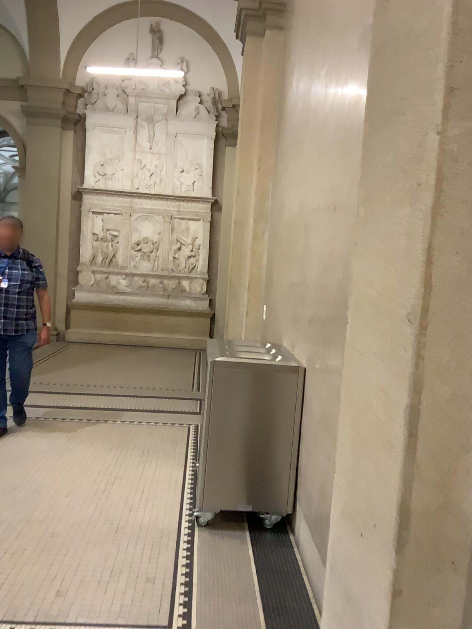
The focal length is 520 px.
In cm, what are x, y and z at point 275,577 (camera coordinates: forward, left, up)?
(263, -19, -133)

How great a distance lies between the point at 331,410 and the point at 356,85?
5.13ft

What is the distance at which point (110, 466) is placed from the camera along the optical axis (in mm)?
3867

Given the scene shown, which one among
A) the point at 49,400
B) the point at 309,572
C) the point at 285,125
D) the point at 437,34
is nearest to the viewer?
the point at 437,34

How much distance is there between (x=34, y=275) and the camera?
4504 millimetres

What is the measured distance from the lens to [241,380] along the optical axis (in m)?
3.04

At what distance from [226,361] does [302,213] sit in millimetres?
1199

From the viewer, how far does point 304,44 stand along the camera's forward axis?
3613 millimetres

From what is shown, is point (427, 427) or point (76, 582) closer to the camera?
point (427, 427)

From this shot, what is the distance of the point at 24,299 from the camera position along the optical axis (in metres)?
4.40

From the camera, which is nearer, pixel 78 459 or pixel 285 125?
pixel 78 459

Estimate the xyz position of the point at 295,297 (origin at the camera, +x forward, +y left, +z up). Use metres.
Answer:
(3.81, -0.42, 0.11)

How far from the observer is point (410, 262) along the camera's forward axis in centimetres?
115

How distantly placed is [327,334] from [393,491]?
1469 millimetres

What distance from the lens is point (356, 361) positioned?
1.51 meters

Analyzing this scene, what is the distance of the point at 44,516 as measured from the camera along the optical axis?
308 centimetres

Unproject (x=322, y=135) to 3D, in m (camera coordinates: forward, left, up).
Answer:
(2.99, -0.49, 1.02)

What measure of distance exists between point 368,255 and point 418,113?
1.35 feet

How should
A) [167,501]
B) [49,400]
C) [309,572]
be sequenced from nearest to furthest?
[309,572], [167,501], [49,400]

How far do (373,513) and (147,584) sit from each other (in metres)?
1.63

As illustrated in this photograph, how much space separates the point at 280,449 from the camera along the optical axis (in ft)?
10.1

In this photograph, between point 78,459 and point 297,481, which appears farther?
point 78,459

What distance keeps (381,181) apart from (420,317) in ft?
1.49
